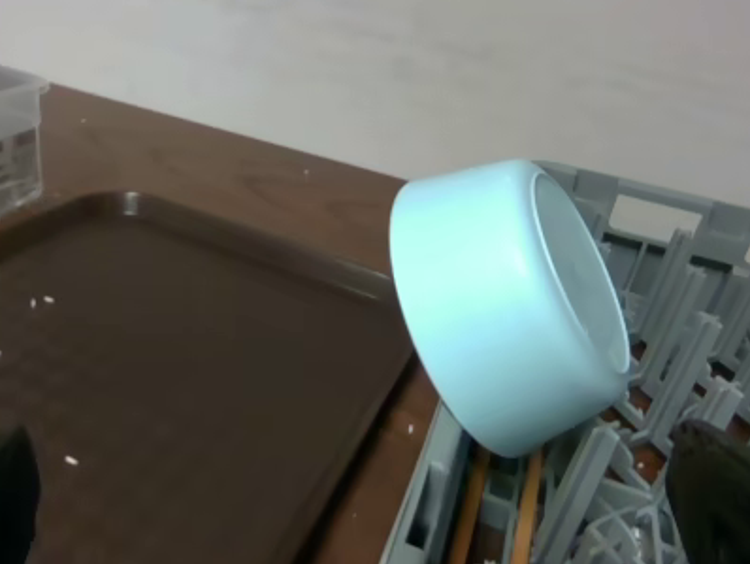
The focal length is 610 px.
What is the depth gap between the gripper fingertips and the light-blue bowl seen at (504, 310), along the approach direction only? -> approximately 101 mm
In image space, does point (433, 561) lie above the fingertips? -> no
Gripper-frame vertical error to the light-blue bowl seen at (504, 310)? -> down by 28 mm
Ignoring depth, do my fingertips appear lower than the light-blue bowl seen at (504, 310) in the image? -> yes
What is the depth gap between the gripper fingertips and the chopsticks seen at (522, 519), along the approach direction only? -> approximately 114 mm
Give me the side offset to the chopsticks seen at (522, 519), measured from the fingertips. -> right by 69 mm
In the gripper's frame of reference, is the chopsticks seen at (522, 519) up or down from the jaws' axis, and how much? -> down by 137 mm
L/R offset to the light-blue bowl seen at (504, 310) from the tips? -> right by 47 mm
